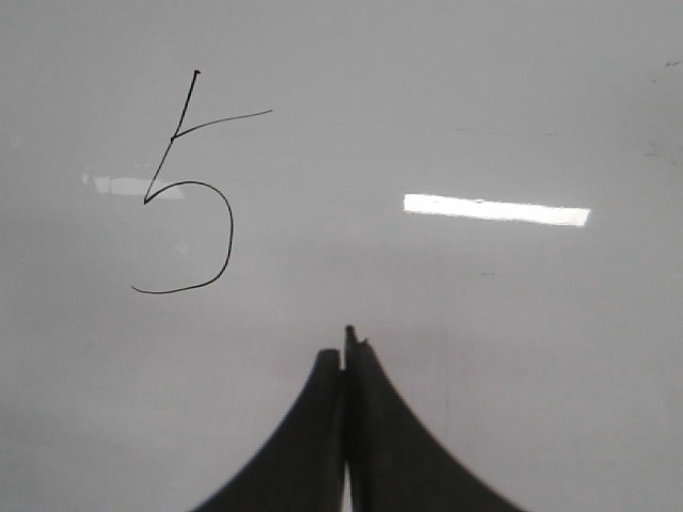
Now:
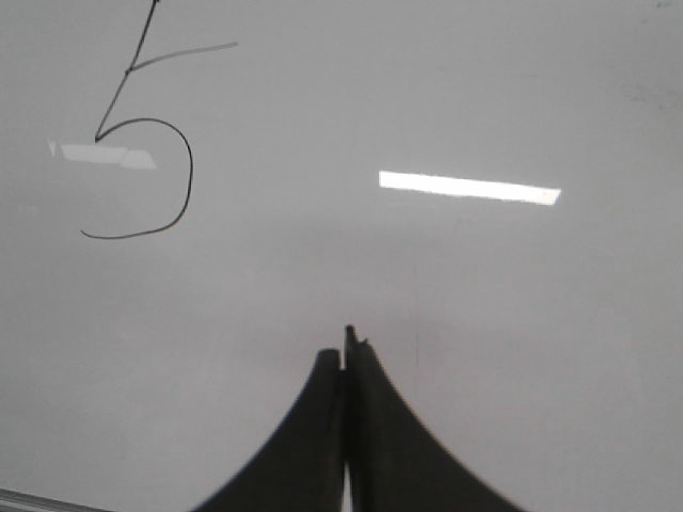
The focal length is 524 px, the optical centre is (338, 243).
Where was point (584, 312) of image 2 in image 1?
[607, 357]
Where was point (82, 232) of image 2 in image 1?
[132, 285]
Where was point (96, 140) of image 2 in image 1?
[145, 202]
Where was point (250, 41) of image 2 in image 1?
[283, 108]
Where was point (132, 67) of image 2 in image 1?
[177, 135]
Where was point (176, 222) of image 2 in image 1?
[218, 277]
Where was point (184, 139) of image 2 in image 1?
[224, 199]
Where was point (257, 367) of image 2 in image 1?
hidden
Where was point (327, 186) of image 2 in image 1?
[357, 240]
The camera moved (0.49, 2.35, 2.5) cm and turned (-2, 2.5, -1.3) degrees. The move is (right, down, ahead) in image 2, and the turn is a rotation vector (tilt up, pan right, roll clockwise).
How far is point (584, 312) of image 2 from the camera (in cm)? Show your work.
Match in image 1: (607, 357)
Lens distortion: small
Corrected for the turn = (607, 357) rotated by (2, -2.5, 1.3) degrees = (575, 341)
Disparity in y = 341 - 312 = 29 px
Pixels from centre = 341 - 243 = 98 px
Depth = (focal length · move down - pixels from centre · move ahead) / disparity = (524 · 2.35 - 98 · 2.5) / 29 = (1231.4 - 245) / 29 = 986.4 / 29 = 34.0 cm
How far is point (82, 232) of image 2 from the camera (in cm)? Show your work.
Match in image 1: (132, 285)
Lens distortion: small
Corrected for the turn = (132, 285) rotated by (2, -2.5, 1.3) degrees = (105, 262)
Disparity in y = 262 - 232 = 30 px
Pixels from centre = 262 - 243 = 19 px
Depth = (focal length · move down - pixels from centre · move ahead) / disparity = (524 · 2.35 - 19 · 2.5) / 30 = (1231.4 - 47.5) / 30 = 1183.9 / 30 = 39.5 cm
